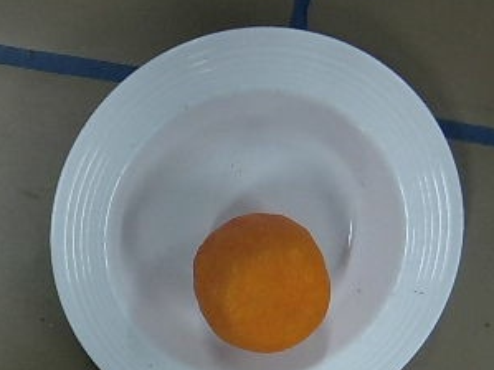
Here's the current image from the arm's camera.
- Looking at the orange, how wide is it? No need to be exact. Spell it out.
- Seven centimetres
